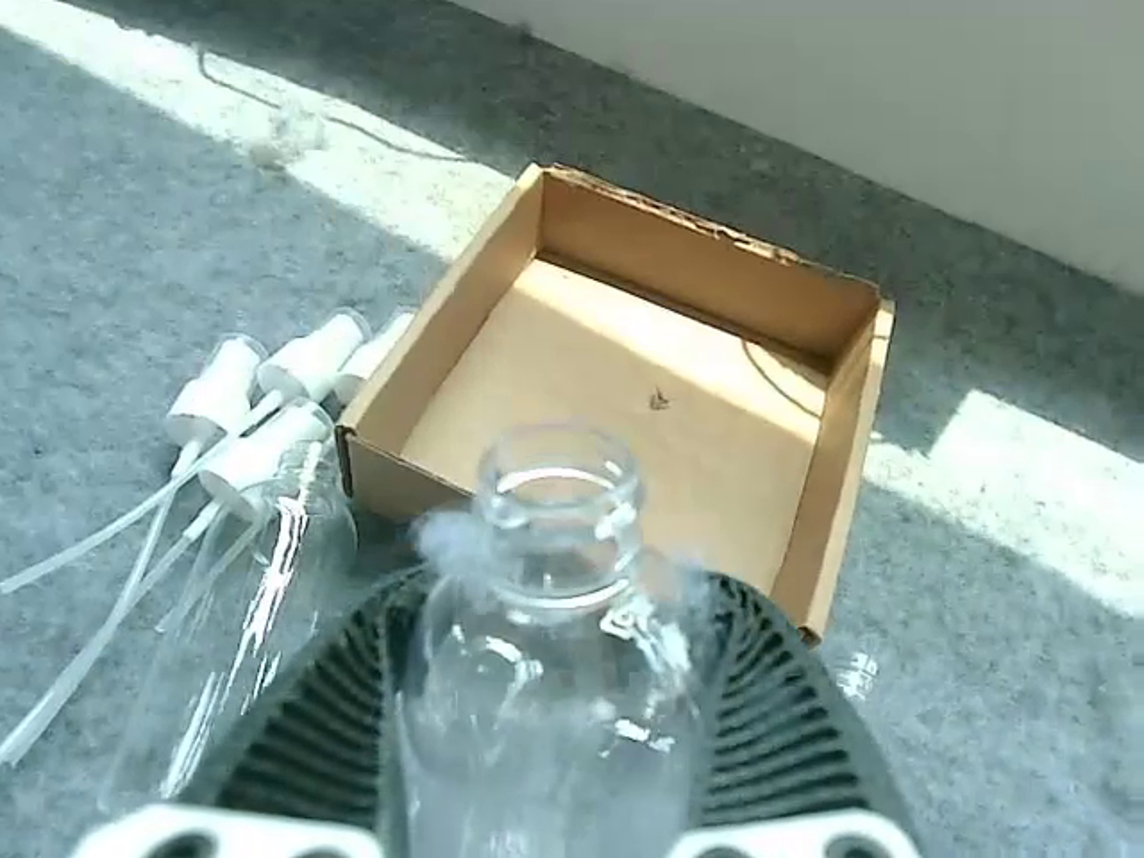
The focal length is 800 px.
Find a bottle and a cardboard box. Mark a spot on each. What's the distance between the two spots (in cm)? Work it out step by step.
Bottle: at (549, 723), depth ≈ 10.5 cm
Cardboard box: at (621, 313), depth ≈ 34.1 cm
Difference in the image plane ≈ 8.9 cm
Depth difference = 34.1 - 10.5 = 23.6 cm
Straight-line distance = sqrt(difference in the image plane^2 + depth difference^2) = sqrt(8.9^2 + 23.6^2) = 25.2 cm
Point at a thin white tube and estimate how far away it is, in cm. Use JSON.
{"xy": [272, 401], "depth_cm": 27.3}
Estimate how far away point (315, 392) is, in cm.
27.7
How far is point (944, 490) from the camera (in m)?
0.314
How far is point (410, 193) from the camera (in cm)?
36.6
